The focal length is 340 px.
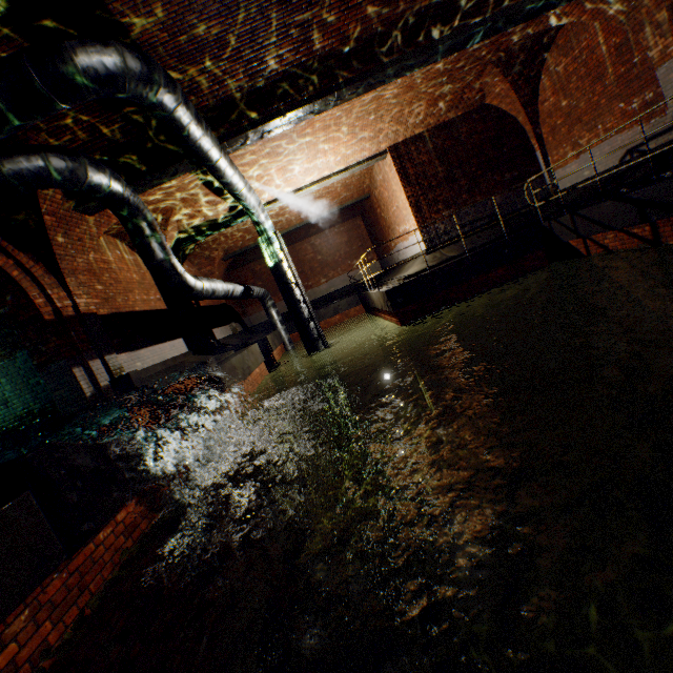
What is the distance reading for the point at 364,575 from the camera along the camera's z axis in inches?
271

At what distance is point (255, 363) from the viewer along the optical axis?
1087 centimetres

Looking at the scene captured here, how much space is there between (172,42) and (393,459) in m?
10.9

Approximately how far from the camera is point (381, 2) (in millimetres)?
5699

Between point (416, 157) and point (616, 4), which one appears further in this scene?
point (416, 157)

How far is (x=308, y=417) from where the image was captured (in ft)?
51.0

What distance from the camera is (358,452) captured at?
39.8 ft

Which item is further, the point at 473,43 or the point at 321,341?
the point at 321,341

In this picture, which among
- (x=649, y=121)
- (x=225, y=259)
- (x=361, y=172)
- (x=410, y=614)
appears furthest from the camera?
(x=225, y=259)

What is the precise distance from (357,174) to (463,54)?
6.41 meters

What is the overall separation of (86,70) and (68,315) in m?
4.96

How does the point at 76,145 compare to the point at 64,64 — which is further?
the point at 76,145

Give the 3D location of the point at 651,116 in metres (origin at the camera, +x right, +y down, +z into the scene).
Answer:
(7.64, -5.34, 8.16)

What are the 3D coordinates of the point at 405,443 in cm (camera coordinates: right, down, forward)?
(227, 351, 1107)

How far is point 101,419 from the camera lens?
6.93m

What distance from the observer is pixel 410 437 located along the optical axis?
36.2 feet

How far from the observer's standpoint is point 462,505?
26.0 ft

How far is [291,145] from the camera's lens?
31.0 feet

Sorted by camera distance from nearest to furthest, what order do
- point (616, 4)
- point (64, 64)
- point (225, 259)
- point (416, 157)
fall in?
1. point (64, 64)
2. point (616, 4)
3. point (416, 157)
4. point (225, 259)

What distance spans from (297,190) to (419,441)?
946cm

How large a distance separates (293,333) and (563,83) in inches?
617

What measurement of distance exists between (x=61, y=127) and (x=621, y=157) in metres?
13.0

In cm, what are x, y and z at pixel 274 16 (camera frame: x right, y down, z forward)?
(-95, -492, 517)
